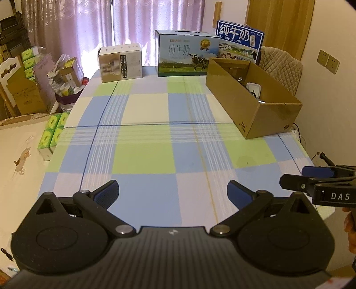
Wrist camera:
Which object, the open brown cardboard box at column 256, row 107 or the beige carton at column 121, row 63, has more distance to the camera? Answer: The beige carton.
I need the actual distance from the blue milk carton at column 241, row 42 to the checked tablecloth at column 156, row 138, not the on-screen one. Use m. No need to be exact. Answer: Roughly 0.61 m.
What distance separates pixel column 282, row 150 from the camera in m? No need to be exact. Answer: Roughly 0.44 m.
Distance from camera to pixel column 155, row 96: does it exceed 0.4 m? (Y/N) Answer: Y.
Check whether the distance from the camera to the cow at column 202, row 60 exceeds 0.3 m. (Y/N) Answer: Y.
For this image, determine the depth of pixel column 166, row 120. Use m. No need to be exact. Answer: Roughly 0.50 m.
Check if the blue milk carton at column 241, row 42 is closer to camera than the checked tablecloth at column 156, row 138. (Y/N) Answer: N.
